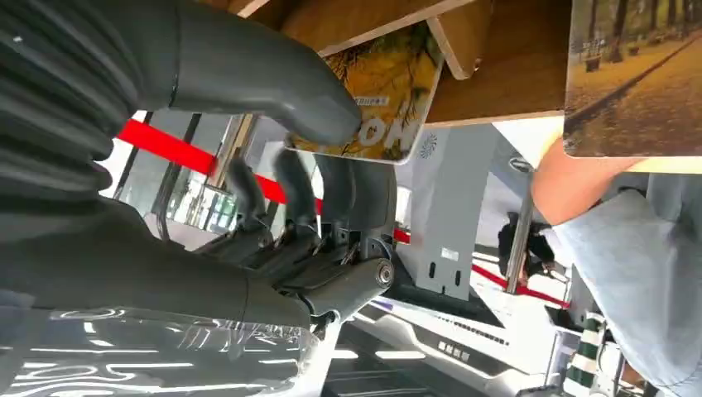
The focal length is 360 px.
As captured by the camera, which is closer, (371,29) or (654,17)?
(654,17)

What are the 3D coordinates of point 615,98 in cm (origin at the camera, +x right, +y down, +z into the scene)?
(6.1, -2.4, 8.1)

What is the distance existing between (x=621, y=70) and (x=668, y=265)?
1.680 ft

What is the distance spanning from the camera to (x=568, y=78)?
8.9cm

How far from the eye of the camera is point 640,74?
7.8cm

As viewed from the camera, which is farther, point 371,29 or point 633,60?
point 371,29

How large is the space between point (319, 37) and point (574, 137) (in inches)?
3.78

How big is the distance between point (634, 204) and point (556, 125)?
0.173 m

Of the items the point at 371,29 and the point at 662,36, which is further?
the point at 371,29

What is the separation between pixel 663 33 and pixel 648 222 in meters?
0.494

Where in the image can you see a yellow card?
[389,98]

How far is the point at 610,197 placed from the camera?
1.506 feet

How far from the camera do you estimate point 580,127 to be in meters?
0.086

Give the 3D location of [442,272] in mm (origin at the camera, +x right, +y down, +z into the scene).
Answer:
(293, 231, 1154)

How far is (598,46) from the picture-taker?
8.4cm

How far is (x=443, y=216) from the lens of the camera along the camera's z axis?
1.181m

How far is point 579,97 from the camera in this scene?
0.086m

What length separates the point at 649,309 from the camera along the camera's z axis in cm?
44.7
